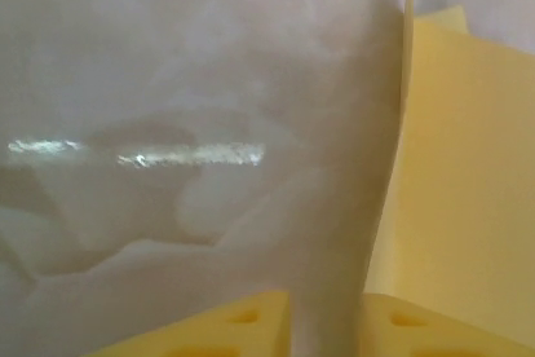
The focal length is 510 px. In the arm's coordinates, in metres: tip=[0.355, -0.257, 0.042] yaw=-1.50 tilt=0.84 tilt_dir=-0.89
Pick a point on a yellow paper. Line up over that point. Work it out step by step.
Yellow paper: at (530, 164)
Spot straight below the gripper: (245, 282)
Error right in the picture ≈ 0.062 m
Error up in the picture ≈ 0.026 m
Picture right, in the arm's axes = (cos(yaw), sin(yaw)) = (cos(-1.50), sin(-1.50)) = (0.071, -0.997)
Picture up, in the arm's axes = (-sin(yaw), cos(yaw)) = (0.997, 0.071)
Move = error right * picture right + error up * picture up = 0.062 * (0.071, -0.997) + 0.026 * (0.997, 0.071) = (0.030, -0.060) m
Goal = tip + move = (0.355, -0.257) + (0.030, -0.060) = (0.385, -0.317) m
Distance to move = sqrt(0.030^2 + (-0.060)^2) = 0.067 m
Lined up before the move (within 0.02 m)? 0.067 >= 0.02, so no
